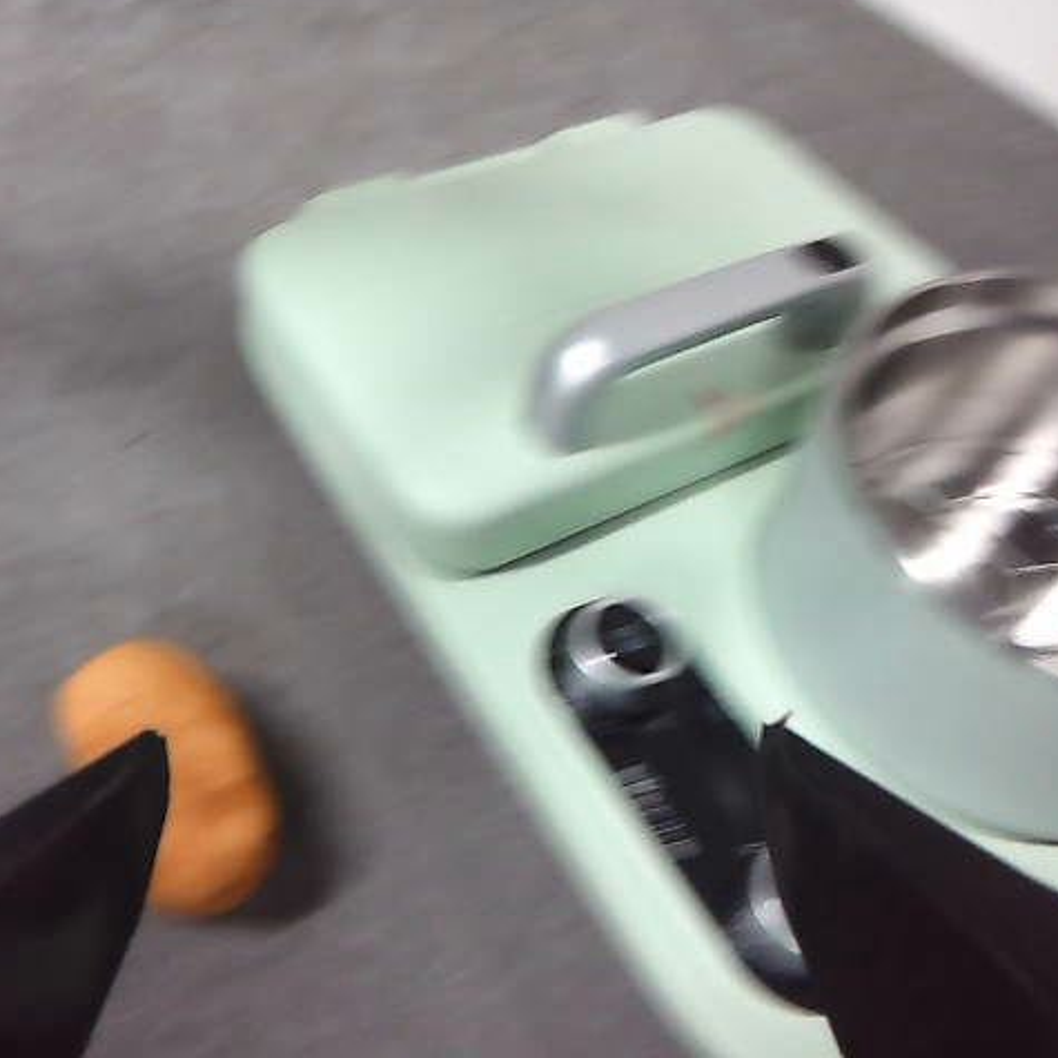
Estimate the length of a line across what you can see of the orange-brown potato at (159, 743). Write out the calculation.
True size ≈ 9.0 cm
Edge pixels: (108, 652), (246, 896)
Size in the image = √((246 - 108)² + (896 - 652)²) = 280 px
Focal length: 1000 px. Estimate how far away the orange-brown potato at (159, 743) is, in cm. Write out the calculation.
Depth = focal length × true size / size in the image = 1000 × 9.0 / 280 = 32.1 cm
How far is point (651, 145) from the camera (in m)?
0.443
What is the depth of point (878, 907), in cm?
9.3
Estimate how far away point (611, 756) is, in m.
0.299
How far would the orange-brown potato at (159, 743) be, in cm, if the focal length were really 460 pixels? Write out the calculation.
Depth = focal length × true size / size in the image = 460 × 9.0 / 280 = 14.8 cm
